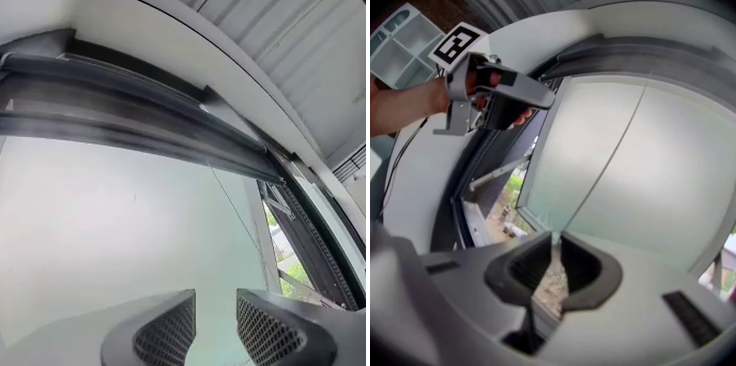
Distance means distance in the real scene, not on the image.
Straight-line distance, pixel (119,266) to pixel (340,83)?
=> about 2870 millimeters
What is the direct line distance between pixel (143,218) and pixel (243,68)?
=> about 1386 millimeters
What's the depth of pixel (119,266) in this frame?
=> about 289 millimeters
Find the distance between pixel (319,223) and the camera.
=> about 416 millimeters
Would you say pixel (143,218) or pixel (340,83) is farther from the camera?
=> pixel (340,83)
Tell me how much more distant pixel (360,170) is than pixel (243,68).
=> about 1809 millimeters
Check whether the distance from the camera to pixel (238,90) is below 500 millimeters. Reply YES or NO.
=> NO
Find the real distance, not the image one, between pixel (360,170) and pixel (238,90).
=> about 4789 millimeters
